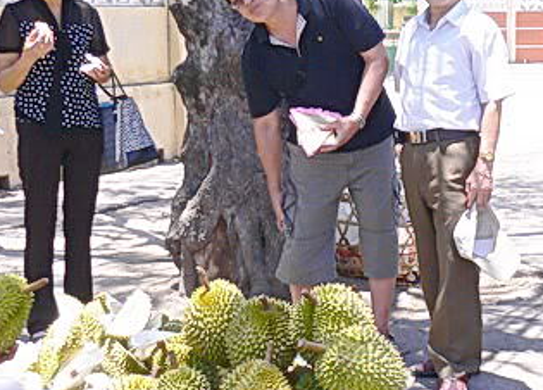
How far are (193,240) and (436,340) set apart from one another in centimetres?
160

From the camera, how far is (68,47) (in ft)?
18.3

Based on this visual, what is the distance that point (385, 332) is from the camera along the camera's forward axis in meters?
5.39

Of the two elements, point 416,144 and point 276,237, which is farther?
point 276,237

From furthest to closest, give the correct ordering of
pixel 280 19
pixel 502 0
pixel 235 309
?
pixel 502 0 > pixel 280 19 > pixel 235 309

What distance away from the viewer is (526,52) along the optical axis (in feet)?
112

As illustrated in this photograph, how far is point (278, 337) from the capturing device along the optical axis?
381cm

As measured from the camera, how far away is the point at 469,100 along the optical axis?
16.4 feet

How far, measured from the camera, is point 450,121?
5.00 meters

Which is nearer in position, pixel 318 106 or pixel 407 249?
pixel 318 106

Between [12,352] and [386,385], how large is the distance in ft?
3.41

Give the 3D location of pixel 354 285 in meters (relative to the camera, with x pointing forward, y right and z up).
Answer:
(6.93, 0.46, -0.50)

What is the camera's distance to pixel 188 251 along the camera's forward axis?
6.34m

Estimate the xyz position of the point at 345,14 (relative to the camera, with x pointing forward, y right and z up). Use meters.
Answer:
(5.03, 0.30, 0.72)

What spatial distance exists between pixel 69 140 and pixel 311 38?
1246 mm

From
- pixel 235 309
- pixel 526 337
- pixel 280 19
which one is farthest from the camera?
pixel 526 337

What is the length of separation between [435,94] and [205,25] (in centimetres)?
170

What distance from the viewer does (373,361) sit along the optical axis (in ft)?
11.5

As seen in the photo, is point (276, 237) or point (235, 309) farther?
point (276, 237)

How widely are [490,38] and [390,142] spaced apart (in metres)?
0.61

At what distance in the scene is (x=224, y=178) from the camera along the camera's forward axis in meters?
6.24

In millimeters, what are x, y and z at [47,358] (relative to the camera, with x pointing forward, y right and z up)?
(4508, -795, -577)

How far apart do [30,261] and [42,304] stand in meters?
0.20
